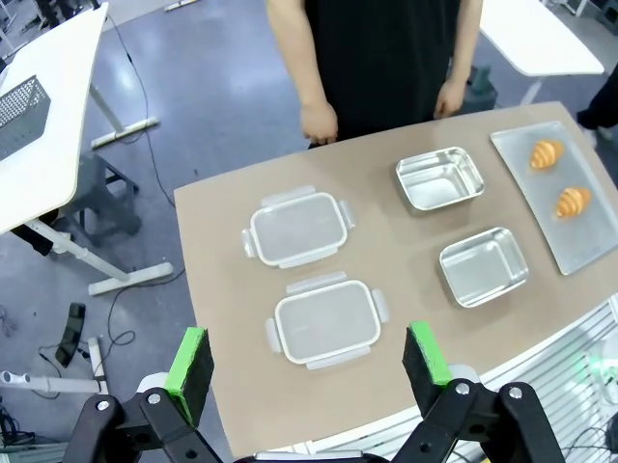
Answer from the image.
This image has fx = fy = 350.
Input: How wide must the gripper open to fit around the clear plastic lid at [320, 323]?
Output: Probably around 13.2 cm.
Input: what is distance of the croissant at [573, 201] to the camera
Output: 69.8 cm.
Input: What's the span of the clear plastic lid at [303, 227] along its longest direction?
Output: Roughly 18.5 cm.
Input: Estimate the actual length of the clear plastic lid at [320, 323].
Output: Approximately 19.2 cm.
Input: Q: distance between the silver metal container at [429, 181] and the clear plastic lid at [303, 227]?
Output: 31.0 cm
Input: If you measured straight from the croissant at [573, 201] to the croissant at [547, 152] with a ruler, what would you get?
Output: Estimated: 14.5 cm.
